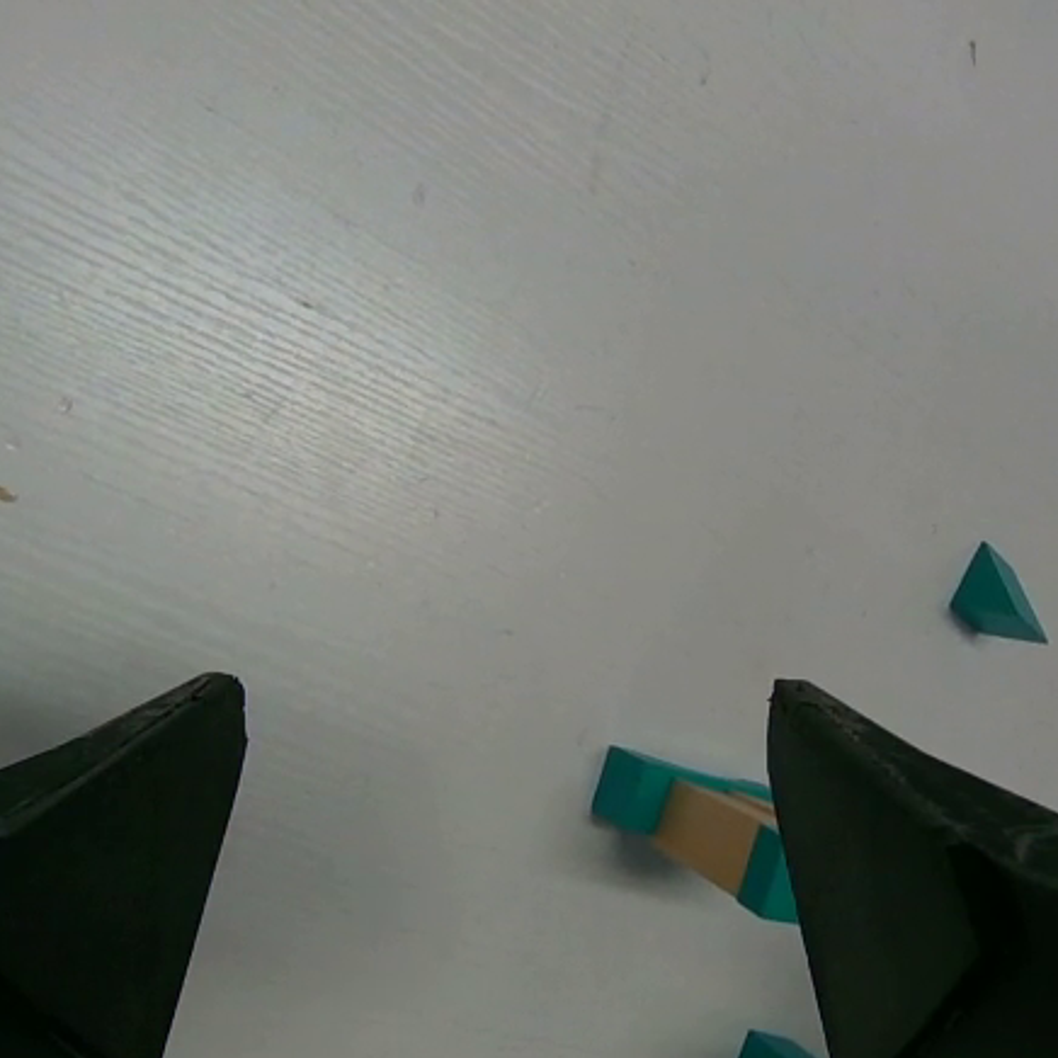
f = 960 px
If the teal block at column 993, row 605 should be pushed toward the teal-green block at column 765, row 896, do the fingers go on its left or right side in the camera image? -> Right
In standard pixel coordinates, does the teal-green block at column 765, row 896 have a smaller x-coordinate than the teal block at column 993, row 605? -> Yes
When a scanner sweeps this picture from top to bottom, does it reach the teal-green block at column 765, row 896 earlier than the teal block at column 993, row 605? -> No
